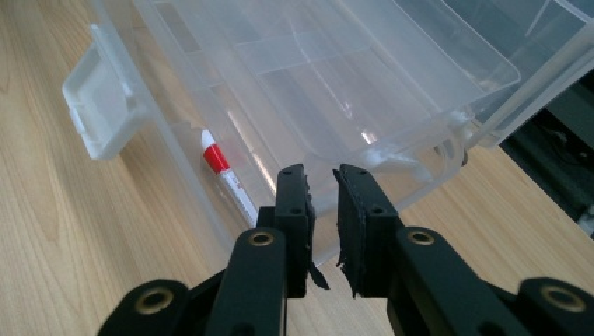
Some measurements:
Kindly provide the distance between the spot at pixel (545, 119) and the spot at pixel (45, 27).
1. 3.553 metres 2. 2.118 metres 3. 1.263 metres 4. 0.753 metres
2
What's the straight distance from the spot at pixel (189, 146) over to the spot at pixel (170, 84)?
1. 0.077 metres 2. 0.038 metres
1
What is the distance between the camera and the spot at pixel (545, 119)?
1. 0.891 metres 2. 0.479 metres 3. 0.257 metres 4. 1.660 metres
4
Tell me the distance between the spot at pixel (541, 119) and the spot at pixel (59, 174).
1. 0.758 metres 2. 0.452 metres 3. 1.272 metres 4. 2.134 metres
4
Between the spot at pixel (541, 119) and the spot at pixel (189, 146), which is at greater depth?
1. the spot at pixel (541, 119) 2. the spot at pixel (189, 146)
1
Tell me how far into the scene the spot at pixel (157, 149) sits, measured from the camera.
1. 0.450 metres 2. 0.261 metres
2
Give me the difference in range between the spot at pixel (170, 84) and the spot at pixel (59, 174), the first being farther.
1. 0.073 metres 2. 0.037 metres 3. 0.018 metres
1
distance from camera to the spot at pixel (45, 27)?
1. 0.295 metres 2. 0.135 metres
1
